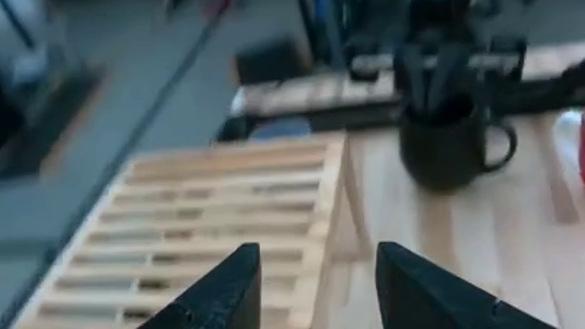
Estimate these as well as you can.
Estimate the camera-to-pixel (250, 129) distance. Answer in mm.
875 millimeters
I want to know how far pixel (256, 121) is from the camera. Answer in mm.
892 millimeters
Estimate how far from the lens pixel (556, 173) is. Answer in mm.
605 millimeters
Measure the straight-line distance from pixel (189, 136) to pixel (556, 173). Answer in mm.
2015 millimeters
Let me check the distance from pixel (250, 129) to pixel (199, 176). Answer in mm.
384 millimeters
